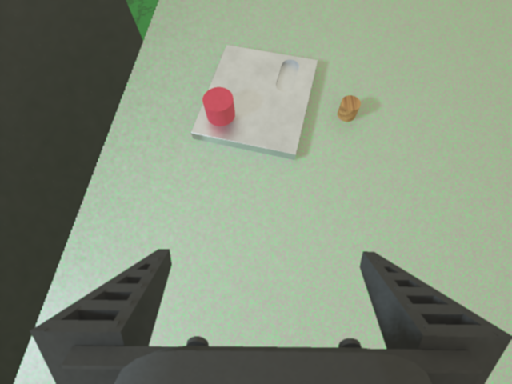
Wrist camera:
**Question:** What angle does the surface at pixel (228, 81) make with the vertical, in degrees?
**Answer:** 90°

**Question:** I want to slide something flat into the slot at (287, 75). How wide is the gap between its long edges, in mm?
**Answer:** 26 millimetres

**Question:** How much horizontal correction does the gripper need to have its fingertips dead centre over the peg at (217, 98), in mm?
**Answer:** 244 millimetres

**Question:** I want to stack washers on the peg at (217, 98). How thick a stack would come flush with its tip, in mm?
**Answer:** 31 millimetres

